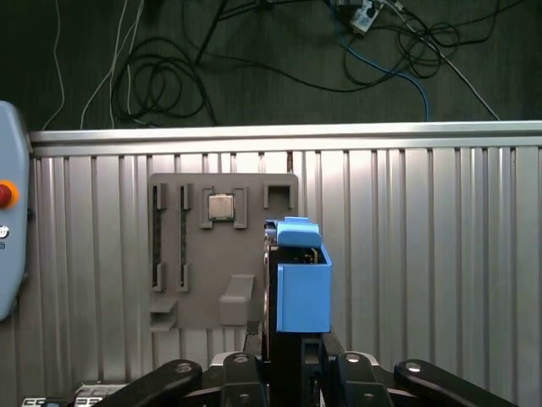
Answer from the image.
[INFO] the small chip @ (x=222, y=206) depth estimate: 45 centimetres
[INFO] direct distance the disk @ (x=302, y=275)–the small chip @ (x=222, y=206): 35 centimetres
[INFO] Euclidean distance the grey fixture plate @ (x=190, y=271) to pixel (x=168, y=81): 107 centimetres
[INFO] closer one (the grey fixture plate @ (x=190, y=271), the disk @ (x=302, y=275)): the disk
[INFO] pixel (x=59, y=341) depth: 48 centimetres
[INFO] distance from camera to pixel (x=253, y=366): 10 centimetres
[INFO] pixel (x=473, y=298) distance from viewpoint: 48 centimetres
